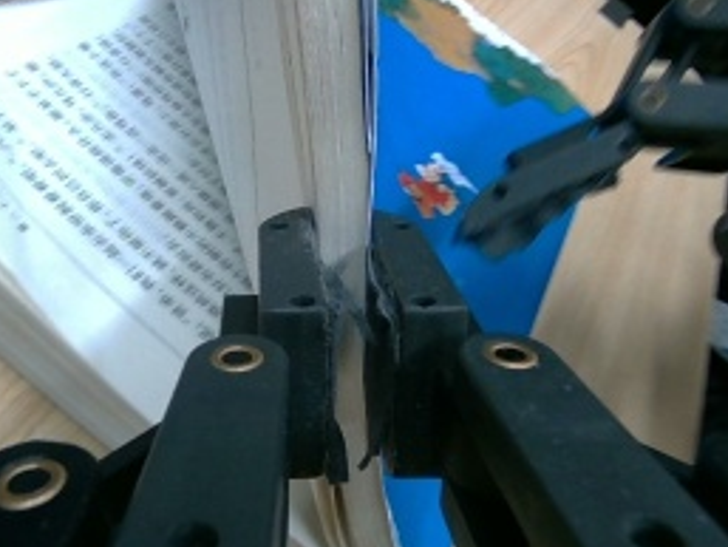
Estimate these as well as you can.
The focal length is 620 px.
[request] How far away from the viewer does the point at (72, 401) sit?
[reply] 13.9 cm
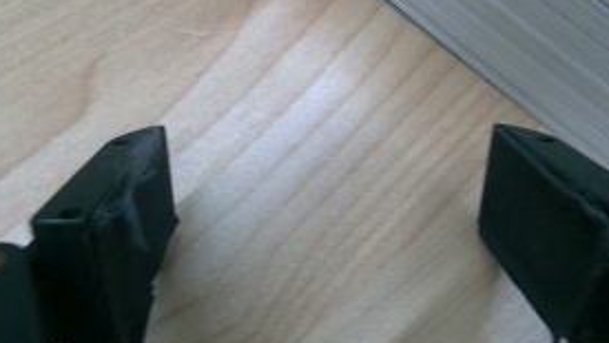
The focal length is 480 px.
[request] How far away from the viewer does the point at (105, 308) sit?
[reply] 6.8 cm
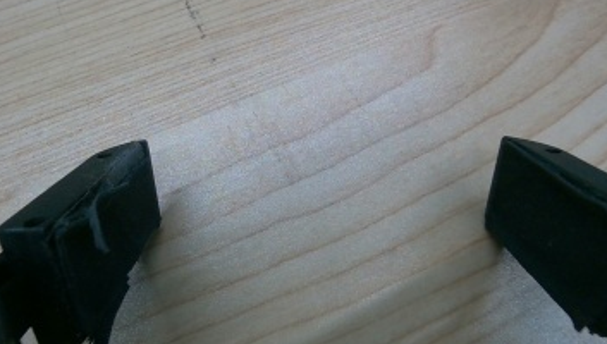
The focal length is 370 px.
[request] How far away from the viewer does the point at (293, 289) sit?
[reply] 9.6 cm
